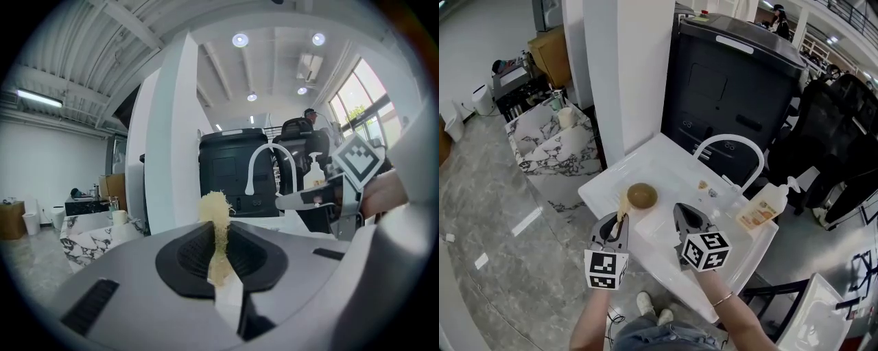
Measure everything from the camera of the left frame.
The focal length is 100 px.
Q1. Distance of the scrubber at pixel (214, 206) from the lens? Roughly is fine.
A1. 0.10 m

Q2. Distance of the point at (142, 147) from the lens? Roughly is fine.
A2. 1.14 m

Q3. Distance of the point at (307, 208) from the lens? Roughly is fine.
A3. 0.13 m

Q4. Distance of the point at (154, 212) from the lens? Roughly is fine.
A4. 0.45 m

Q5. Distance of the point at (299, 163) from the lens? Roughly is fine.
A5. 0.68 m

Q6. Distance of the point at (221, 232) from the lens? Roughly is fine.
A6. 0.09 m

